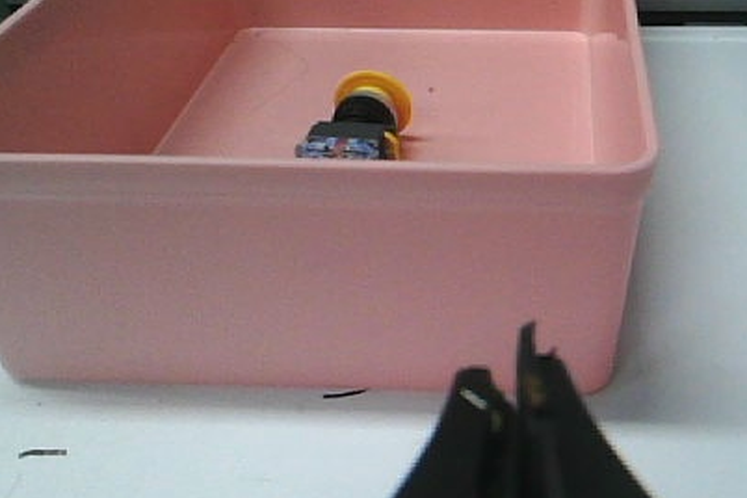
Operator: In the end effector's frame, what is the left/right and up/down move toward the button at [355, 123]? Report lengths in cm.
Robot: The gripper should go 6.9cm left and 4.8cm down.
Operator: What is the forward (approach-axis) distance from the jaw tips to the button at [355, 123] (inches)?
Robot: Still 11.8in.
